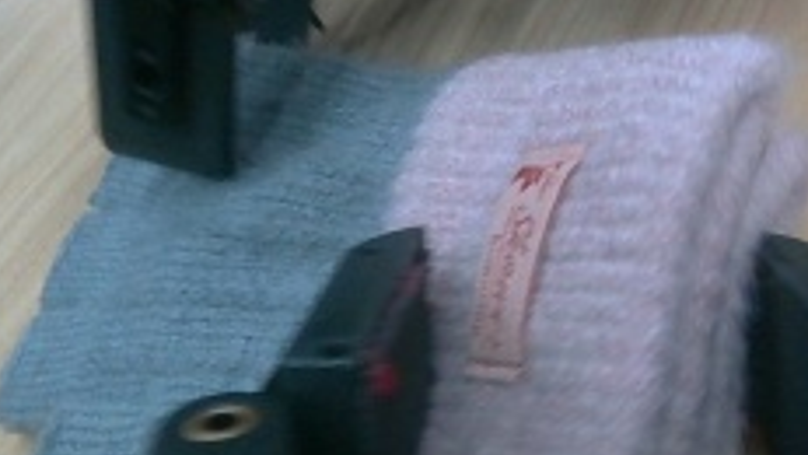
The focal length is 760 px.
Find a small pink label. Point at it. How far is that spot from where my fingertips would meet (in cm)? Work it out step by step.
Where the fingertips would meet: at (582, 320), depth ≈ 11.4 cm
Small pink label: at (526, 264), depth ≈ 9.1 cm
Ahead = object depth - fingertip depth = 9.1 - 11.4 = -2.3 cm
Right of the fingertips ≈ -0.9 cm
Down from the fingertips ≈ -0.8 cm
Straight-line distance = √(ahead² + right² + down²) = √((-2.3)² + (-0.9)² + (-0.8)²) = 2.6 cm
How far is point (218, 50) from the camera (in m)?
0.13
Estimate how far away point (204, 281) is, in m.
0.14
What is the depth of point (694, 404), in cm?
8.3
